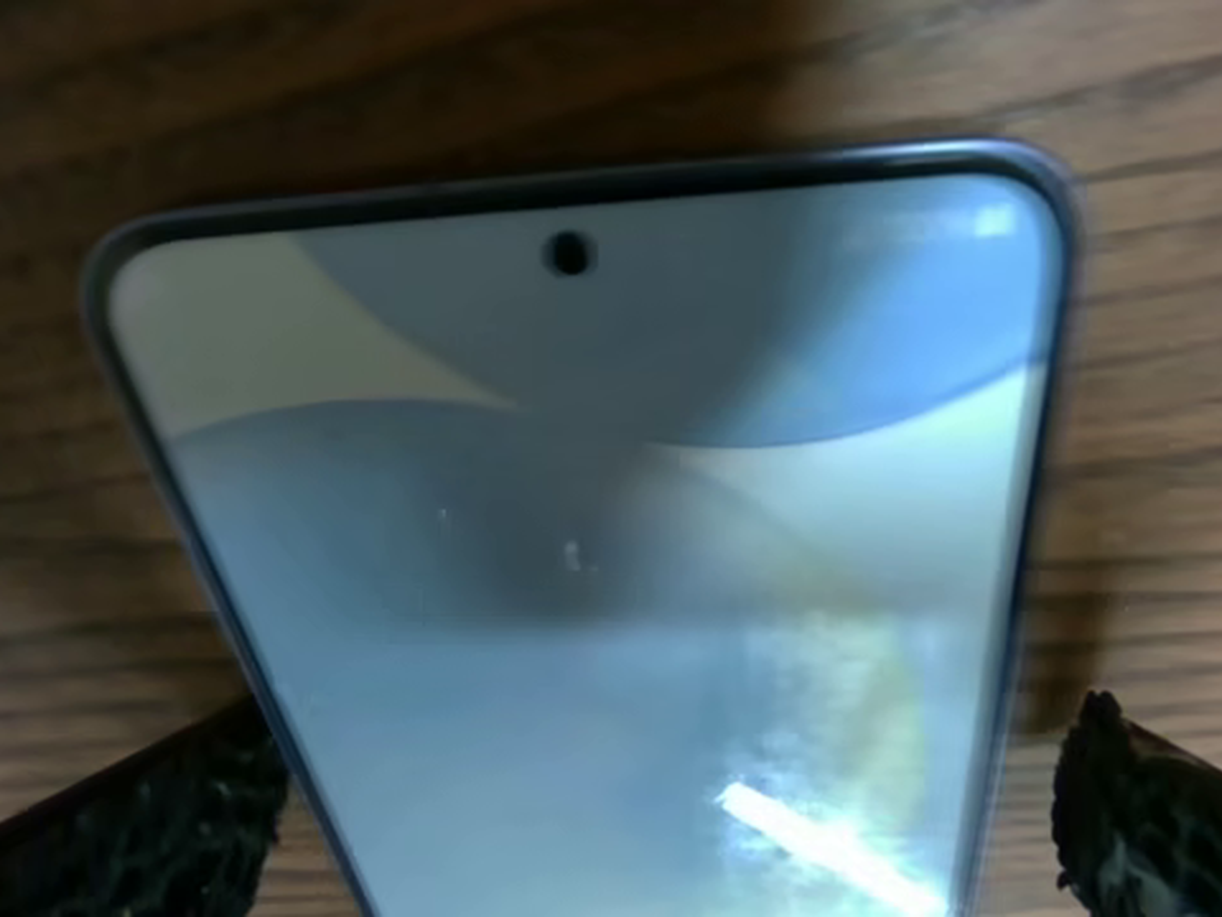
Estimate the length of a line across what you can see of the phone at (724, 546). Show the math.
Physical size ≈ 7.8 cm
Edges: (211, 591), (1023, 520)
Size in pixels = sqrt((1023 - 211)^2 + (591 - 520)^2) = 815 px
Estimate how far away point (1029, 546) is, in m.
0.09
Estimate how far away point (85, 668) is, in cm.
9.5
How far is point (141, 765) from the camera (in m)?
0.07
